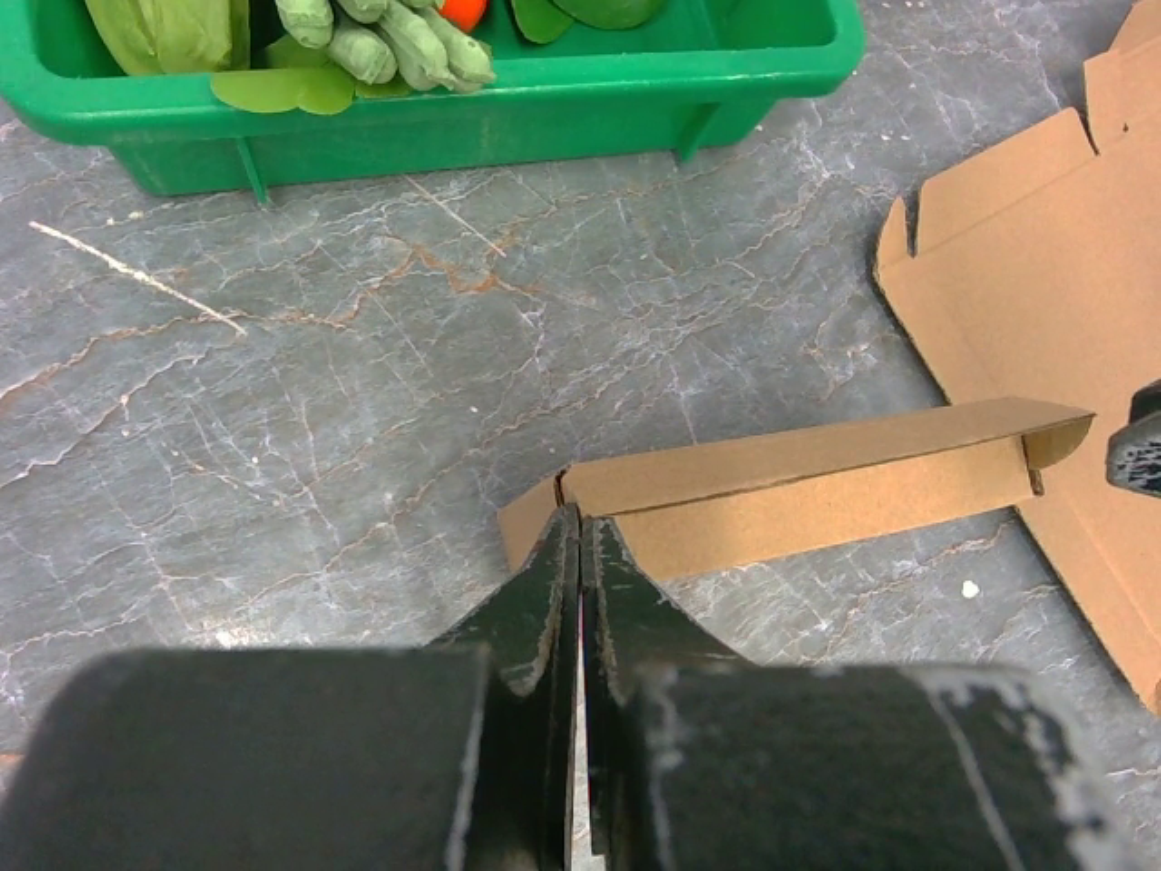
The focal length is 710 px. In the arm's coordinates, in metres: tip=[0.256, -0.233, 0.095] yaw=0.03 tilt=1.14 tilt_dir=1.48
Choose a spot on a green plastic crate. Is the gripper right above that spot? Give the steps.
Green plastic crate: pixel (682, 82)
Spot straight below the gripper: (516, 563)
Error right in the image ≈ 0.036 m
Error up in the image ≈ 0.137 m
Image right, in the arm's axes = (cos(yaw), sin(yaw)) = (cos(0.03), sin(0.03)) = (1.000, 0.030)
Image up, in the arm's axes = (-sin(yaw), cos(yaw)) = (-0.030, 1.000)
Move = error right × image right + error up × image up = 0.036 × (1.000, 0.030) + 0.137 × (-0.030, 1.000) = (0.032, 0.138) m
New position = tip + move = (0.256, -0.233) + (0.032, 0.138) = (0.288, -0.095) m
Length of the move = √(0.032² + 0.138²) = 0.142 m
Lined up (within 0.02 m)? 0.142 ≥ 0.02, so no
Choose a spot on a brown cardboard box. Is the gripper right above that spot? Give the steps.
Brown cardboard box: pixel (1025, 291)
Spot straight below the gripper: (516, 563)
Error right in the image ≈ 0.220 m
Error up in the image ≈ 0.119 m
Image right, in the arm's axes = (cos(yaw), sin(yaw)) = (cos(0.03), sin(0.03)) = (1.000, 0.030)
Image up, in the arm's axes = (-sin(yaw), cos(yaw)) = (-0.030, 1.000)
Move = error right × image right + error up × image up = 0.220 × (1.000, 0.030) + 0.119 × (-0.030, 1.000) = (0.216, 0.126) m
New position = tip + move = (0.256, -0.233) + (0.216, 0.126) = (0.472, -0.107) m
Length of the move = √(0.216² + 0.126²) = 0.250 m
Lined up (within 0.02 m)? 0.250 ≥ 0.02, so no
